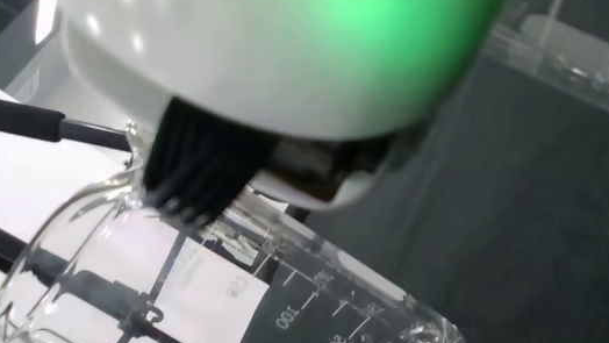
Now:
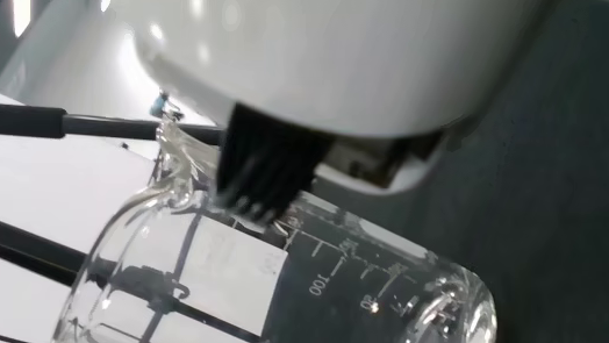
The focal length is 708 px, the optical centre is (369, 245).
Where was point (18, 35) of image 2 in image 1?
[37, 42]
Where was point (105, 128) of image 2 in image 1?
[102, 137]
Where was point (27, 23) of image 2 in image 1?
[47, 33]
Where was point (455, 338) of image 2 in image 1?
out of view
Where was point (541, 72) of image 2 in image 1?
[547, 126]
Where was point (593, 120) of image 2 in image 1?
[598, 178]
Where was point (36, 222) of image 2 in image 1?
[25, 228]
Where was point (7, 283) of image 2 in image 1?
out of view
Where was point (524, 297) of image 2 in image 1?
out of view
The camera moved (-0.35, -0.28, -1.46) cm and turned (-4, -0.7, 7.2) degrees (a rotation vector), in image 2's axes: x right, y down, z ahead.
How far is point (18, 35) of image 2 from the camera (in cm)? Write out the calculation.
Same point in image 1: (37, 42)
Lens distortion: small
Without the rotation = (37, 42) rotated by (4, 0.7, -7.2) degrees = (15, 33)
Disparity in x = 15 - 18 = -3 px, too small to triangulate
Depth by eye ~ 471.5 cm
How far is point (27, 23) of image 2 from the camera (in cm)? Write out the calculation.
Same point in image 1: (47, 33)
Lens distortion: small
Without the rotation = (47, 33) rotated by (4, 0.7, -7.2) degrees = (23, 22)
Disparity in x = 23 - 27 = -4 px, too small to triangulate
Depth by eye ~ 475.2 cm
